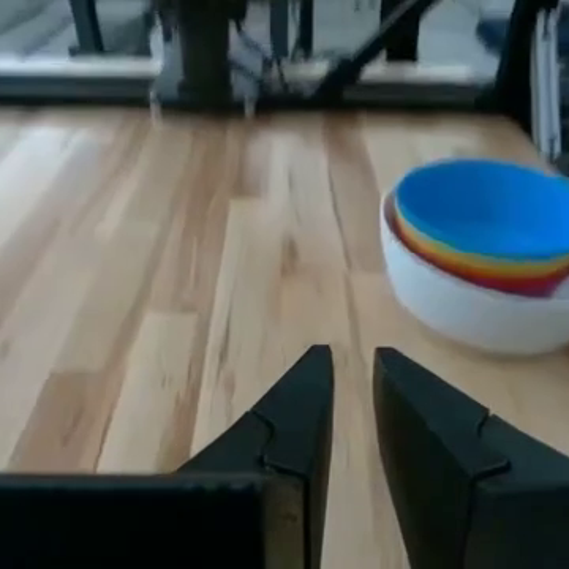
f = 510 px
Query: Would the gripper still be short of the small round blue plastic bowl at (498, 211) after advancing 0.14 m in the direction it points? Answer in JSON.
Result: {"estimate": true}
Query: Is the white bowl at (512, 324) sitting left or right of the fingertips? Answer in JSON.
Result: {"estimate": "right"}
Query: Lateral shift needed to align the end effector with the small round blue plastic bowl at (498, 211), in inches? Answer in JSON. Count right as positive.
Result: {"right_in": 5.0}
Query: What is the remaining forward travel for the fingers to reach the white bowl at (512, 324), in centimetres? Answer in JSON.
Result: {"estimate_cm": 16.2}
